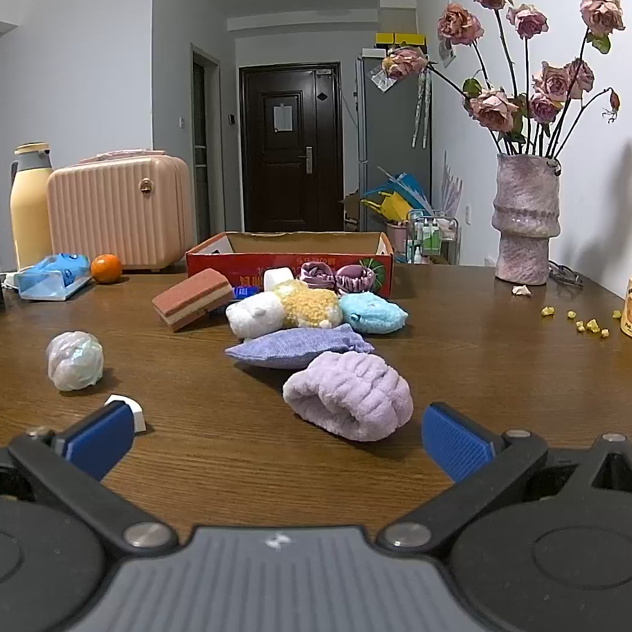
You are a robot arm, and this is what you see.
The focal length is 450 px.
The physical width of the lilac towel seen at (x=349, y=393) comes out to 87 millimeters.
The real-world distance between the lilac towel seen at (x=349, y=393) and the orange seen at (x=105, y=267) is approximately 648 millimeters.
